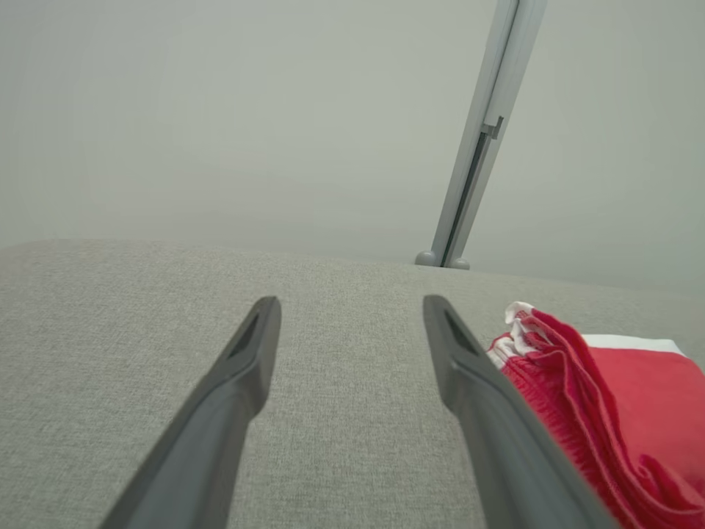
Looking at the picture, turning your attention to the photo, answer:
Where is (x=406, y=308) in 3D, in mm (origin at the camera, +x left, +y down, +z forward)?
(-48, 39, 318)

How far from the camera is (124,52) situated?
569mm

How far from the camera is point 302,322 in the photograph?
282 mm

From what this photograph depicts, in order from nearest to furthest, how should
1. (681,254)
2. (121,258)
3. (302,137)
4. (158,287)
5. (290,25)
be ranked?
(158,287) < (121,258) < (290,25) < (302,137) < (681,254)

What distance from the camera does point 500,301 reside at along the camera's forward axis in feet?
1.144

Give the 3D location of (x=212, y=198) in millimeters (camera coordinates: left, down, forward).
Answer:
(263, -123, 687)

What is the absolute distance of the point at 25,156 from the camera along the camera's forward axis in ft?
2.123

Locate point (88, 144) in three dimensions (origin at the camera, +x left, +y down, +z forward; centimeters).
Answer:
(46.3, -21.1, 63.8)

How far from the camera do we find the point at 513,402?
0.066m

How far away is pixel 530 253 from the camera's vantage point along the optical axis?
2.378ft

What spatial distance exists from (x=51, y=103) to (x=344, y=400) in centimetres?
72.2

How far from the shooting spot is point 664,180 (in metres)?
0.642

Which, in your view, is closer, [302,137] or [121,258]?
[121,258]

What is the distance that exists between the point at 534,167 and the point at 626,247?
0.278m

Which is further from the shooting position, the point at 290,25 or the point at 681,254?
the point at 681,254

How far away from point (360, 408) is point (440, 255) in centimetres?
57.6

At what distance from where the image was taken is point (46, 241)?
39.6cm

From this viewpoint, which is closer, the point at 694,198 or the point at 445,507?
the point at 445,507

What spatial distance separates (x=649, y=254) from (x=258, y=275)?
79.5 centimetres

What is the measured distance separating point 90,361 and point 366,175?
530 mm

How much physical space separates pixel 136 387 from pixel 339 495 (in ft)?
0.441

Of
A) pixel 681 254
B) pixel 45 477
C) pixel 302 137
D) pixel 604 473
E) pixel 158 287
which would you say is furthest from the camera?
pixel 681 254

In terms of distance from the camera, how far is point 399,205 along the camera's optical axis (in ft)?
2.275
